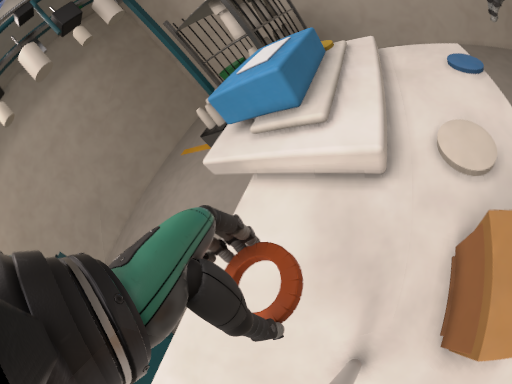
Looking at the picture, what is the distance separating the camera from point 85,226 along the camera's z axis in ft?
9.59

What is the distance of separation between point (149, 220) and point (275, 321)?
3256 mm

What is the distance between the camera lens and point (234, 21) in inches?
42.65

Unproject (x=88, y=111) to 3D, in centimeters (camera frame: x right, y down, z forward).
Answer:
(-339.1, -162.9, 278.8)

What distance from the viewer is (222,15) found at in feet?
3.42

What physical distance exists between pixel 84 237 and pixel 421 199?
4.68m

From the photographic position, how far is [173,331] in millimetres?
1358

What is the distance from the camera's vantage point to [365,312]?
0.822ft

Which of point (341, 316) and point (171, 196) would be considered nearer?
point (341, 316)

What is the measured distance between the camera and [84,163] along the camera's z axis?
113.18 inches

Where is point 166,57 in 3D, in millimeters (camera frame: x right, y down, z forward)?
(-2272, -3415, 3896)

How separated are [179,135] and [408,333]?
16.561 feet

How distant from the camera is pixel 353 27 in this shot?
2.06 meters

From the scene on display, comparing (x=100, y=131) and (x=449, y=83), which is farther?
(x=100, y=131)

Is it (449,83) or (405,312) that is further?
(449,83)

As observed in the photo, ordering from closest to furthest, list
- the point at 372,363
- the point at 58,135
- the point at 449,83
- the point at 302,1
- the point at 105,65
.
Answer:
1. the point at 372,363
2. the point at 449,83
3. the point at 302,1
4. the point at 58,135
5. the point at 105,65

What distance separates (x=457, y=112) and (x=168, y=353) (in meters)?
1.03

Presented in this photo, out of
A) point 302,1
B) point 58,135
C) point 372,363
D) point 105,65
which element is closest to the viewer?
point 372,363

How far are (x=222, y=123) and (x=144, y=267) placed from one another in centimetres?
213.2

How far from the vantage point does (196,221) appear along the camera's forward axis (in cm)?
11.4

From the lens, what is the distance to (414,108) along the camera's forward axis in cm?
40.3

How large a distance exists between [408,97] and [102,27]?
224.68 inches

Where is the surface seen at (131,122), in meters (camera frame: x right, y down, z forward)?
(-2.702, -1.508, 3.558)
